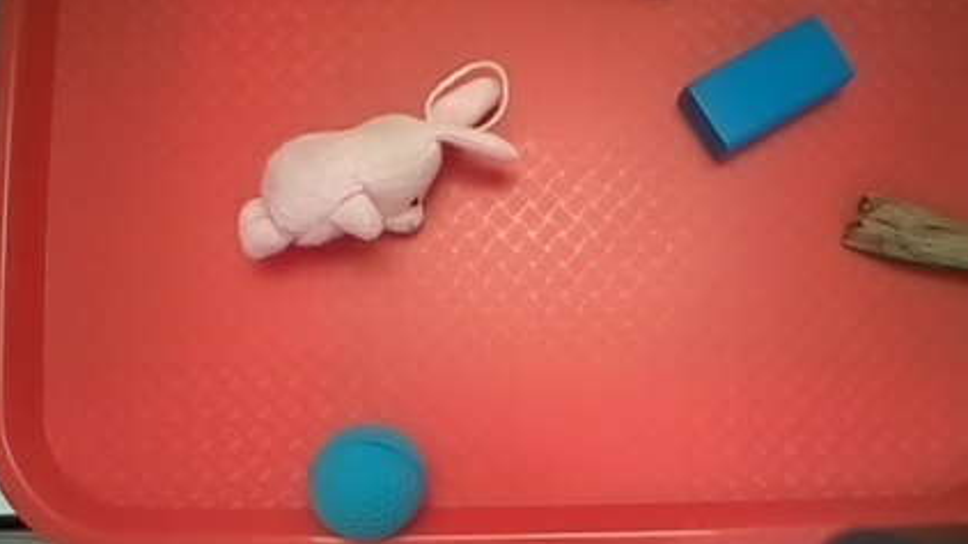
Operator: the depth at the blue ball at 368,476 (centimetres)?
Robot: 25.6
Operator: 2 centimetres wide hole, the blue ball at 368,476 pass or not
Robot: no
